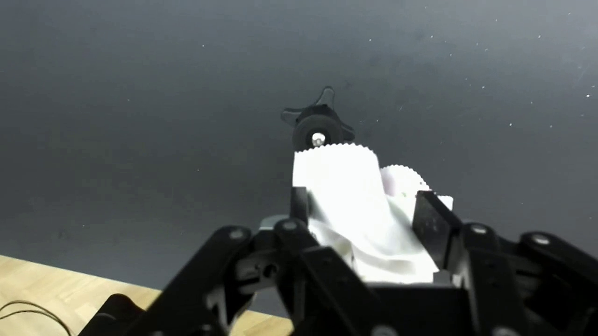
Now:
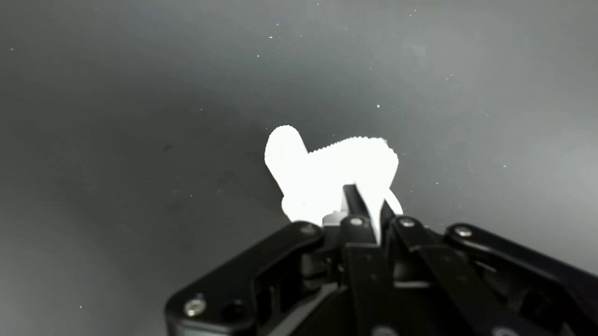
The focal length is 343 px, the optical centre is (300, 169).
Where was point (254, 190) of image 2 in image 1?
[432, 97]
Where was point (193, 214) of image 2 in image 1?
[383, 136]
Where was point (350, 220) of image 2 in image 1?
on the gripper
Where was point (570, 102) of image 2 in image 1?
out of view
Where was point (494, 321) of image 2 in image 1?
on the gripper
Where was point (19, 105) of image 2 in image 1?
[221, 90]
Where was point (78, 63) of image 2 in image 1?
[258, 37]
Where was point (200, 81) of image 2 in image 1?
[363, 14]
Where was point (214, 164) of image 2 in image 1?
[392, 86]
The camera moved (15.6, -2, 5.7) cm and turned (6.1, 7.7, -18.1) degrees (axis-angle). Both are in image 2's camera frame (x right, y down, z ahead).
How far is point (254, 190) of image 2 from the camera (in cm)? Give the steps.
In image 1: (432, 97)
Lens distortion: small
Corrected for the turn = (432, 97) rotated by (-6.1, -7.7, 18.1) degrees = (390, 171)
Shift in x = 390 − 254 = 136 px
Pixels from centre = 390 − 300 = 90 px
Depth = (focal length × move right − pixels from centre × move ahead) / shift = (343 × 15.6 − 90 × 5.7) / 136 = (5350.8 − 513) / 136 = 4837.8 / 136 = 35.6 cm
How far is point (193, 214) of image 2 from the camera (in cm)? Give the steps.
In image 1: (383, 136)
Lens distortion: small
Corrected for the turn = (383, 136) rotated by (-6.1, -7.7, 18.1) degrees = (336, 192)
Shift in x = 336 − 193 = 143 px
Pixels from centre = 336 − 300 = 36 px
Depth = (focal length × move right − pixels from centre × move ahead) / shift = (343 × 15.6 − 36 × 5.7) / 143 = (5350.8 − 205.2) / 143 = 5145.6 / 143 = 36.0 cm
